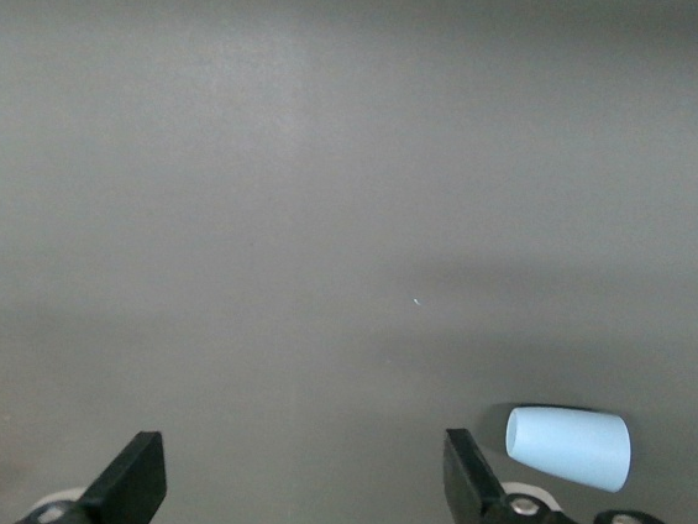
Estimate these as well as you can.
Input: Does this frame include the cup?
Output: yes
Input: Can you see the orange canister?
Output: no
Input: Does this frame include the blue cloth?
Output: no
